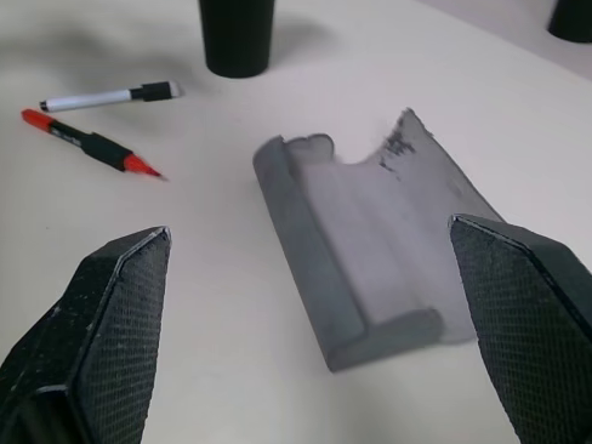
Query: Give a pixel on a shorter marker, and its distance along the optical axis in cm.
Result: (111,97), 37.9 centimetres
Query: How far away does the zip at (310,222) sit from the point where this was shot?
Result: Zip not visible
